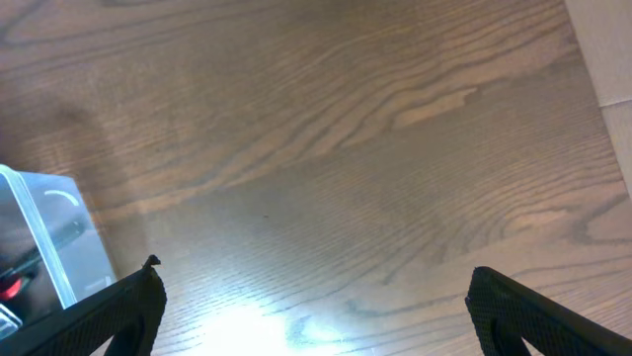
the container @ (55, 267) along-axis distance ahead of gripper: 5.9 inches
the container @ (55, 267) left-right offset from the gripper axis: left by 9.0 inches
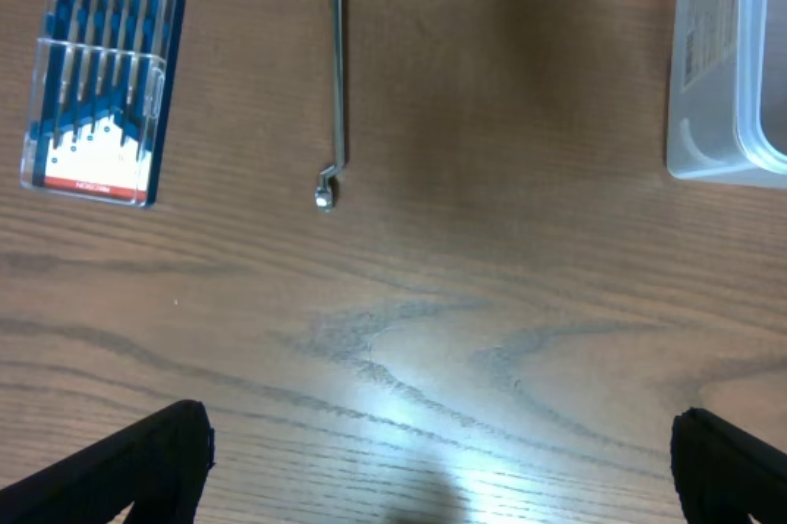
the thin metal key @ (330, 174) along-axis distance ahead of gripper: 7.9 inches
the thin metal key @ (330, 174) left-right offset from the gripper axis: left by 2.6 inches
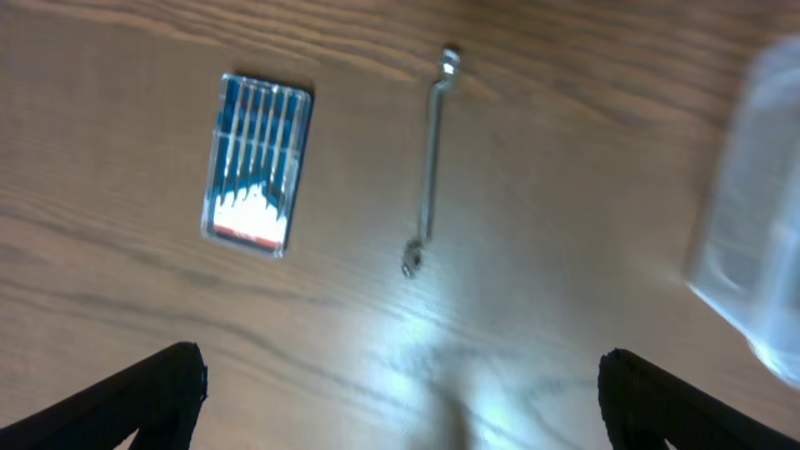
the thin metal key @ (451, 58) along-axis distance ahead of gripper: 9.5 inches
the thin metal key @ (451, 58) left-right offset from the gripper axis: right by 1.4 inches
